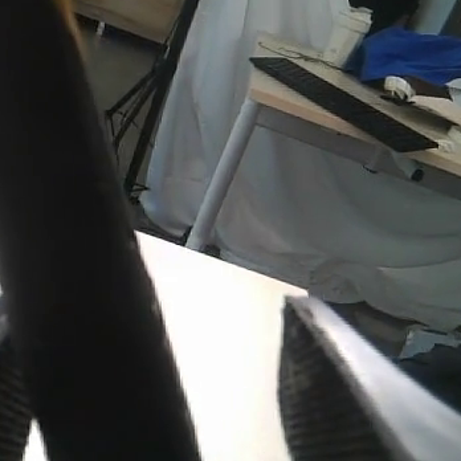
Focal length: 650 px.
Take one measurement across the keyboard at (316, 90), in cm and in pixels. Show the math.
Real size ≈ 40.5 cm
Edges: (256, 57), (421, 149)
Apparent size = √((421 − 256)² + (149 − 57)²) = 189 px
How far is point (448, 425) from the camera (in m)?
0.08
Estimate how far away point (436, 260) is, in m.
2.04
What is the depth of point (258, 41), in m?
1.68
